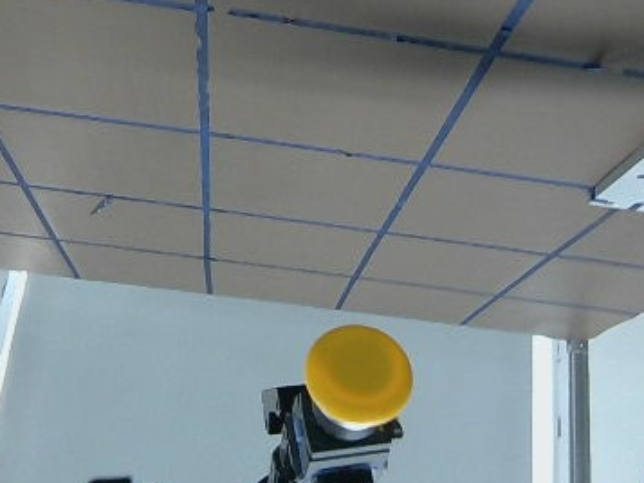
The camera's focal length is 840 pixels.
* **the cap at (358, 375) width across (centimeters):** 4.7
* **the cap at (358, 375) depth from viewpoint (centimeters):** 36.5
